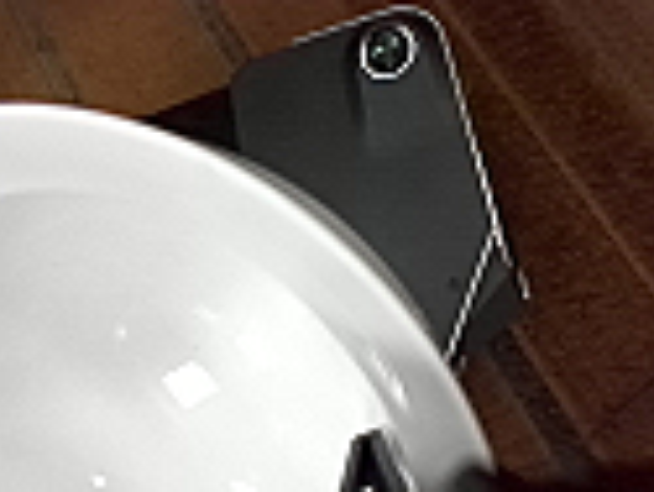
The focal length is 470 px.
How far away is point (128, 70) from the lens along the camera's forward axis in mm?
897

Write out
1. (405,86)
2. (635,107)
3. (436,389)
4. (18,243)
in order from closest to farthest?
(436,389)
(18,243)
(405,86)
(635,107)

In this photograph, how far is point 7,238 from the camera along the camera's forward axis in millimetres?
144

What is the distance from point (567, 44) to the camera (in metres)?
0.663

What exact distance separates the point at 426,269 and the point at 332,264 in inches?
13.21

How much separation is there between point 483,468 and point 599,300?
63.0 centimetres

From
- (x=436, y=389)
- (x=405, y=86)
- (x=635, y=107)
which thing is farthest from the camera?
(x=635, y=107)

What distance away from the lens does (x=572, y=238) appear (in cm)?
65.1

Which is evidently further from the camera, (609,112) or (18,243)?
(609,112)

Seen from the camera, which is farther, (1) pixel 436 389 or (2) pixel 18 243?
(2) pixel 18 243

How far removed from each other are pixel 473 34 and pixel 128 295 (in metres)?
0.699

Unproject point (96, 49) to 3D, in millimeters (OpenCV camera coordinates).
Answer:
(-443, -379, 923)

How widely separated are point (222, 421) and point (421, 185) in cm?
33.5

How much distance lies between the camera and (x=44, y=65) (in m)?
0.961

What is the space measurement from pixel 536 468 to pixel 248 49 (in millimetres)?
798

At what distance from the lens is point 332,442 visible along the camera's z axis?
15.6 cm

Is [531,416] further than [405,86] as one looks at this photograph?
Yes

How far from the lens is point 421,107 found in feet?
1.500

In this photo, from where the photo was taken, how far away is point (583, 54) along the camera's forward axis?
657 millimetres

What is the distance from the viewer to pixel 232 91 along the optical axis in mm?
537

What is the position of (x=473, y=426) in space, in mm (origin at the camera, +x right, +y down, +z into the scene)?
(34, 42, 109)

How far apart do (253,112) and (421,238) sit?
231 mm

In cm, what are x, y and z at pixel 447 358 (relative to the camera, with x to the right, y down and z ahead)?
(10.6, 9.9, 41.3)
